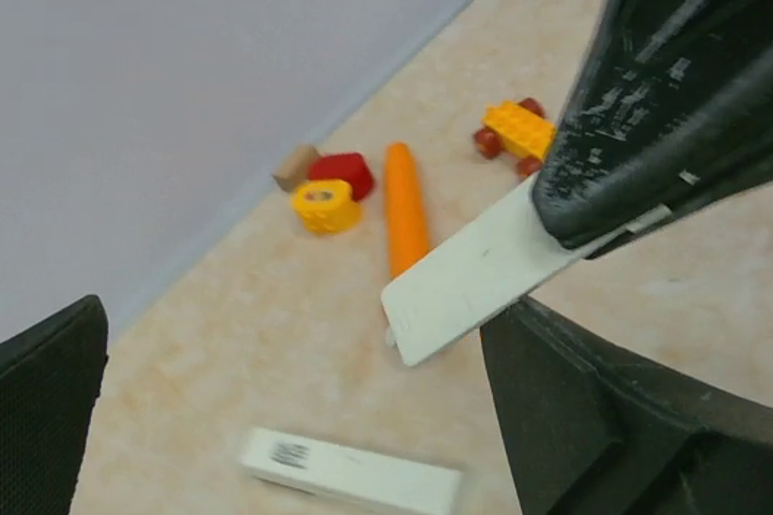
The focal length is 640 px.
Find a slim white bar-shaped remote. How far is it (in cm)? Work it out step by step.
Location: (407, 487)
Edges: (344, 499), (356, 449)
Apparent size = √((356 − 344)² + (499 − 449)²) = 51 px
Actual size ≈ 3.0 cm
Distance = focal length × actual size / apparent size = 640 × 3.0 / 51 = 37.6 cm
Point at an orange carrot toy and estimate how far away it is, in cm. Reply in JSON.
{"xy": [407, 214], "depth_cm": 51.3}
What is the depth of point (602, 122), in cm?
11.9
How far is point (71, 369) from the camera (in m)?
0.12
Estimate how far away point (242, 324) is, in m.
0.56
